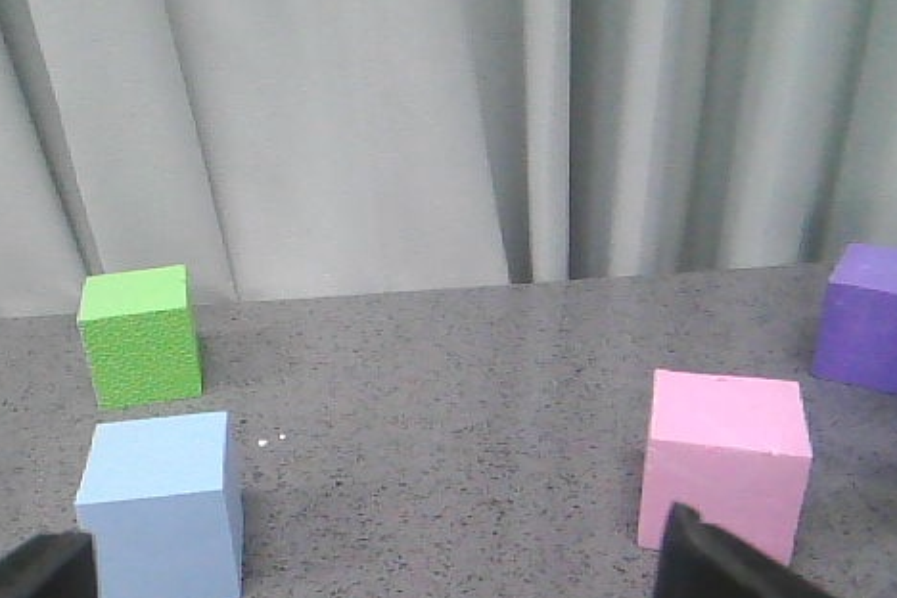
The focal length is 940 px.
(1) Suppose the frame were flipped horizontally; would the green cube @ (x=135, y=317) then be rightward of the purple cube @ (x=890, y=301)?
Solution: yes
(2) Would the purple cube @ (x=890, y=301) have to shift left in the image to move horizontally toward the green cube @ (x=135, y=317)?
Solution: yes
